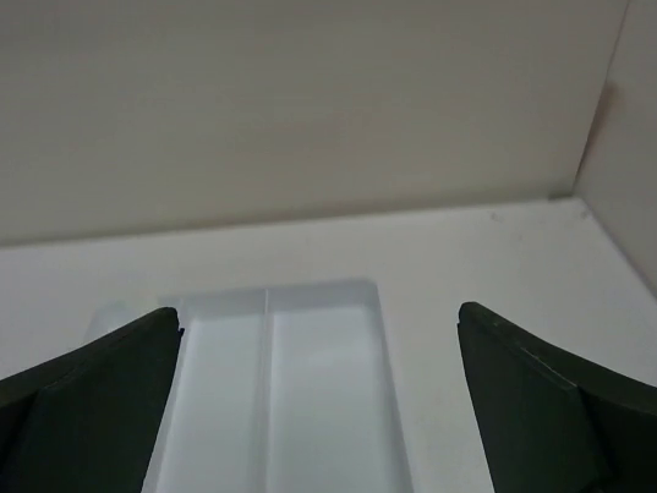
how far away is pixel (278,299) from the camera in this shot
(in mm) 471 millimetres
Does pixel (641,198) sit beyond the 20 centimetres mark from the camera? Yep
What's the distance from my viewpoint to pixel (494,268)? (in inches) 19.3 inches
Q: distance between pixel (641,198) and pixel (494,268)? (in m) 0.158 metres
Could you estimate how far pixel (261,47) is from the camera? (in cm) 46.2 centimetres
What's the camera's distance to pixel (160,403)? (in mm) 132 millimetres
